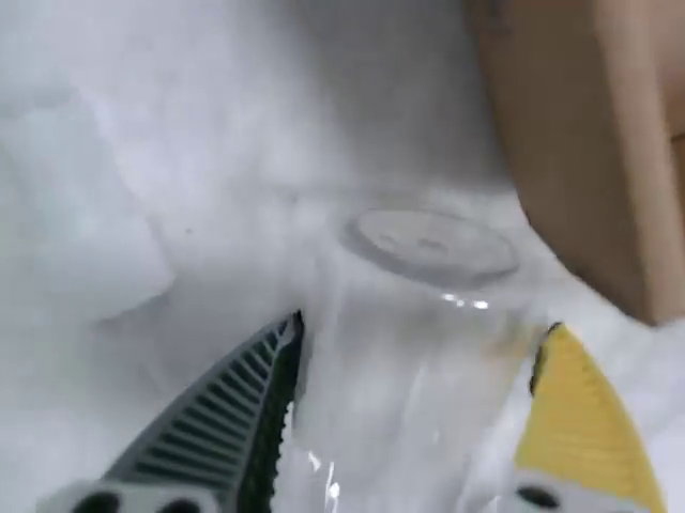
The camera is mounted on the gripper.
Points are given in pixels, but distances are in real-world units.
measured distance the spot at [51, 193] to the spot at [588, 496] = 0.12 meters
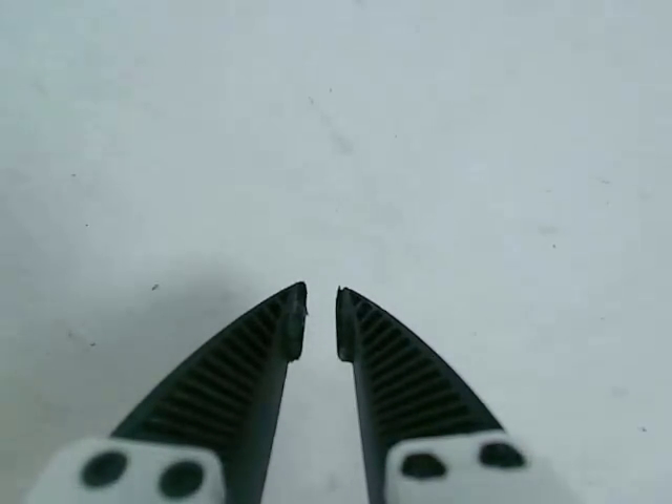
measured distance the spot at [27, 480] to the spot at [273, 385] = 0.15 meters
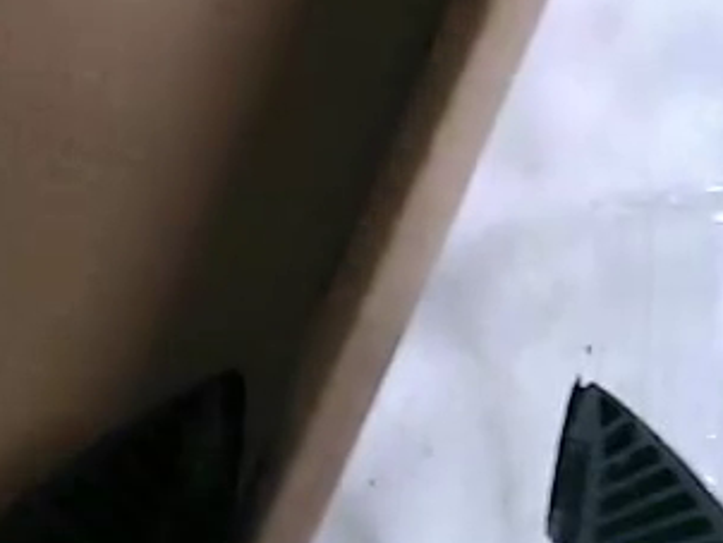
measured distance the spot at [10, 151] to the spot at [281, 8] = 0.04 meters
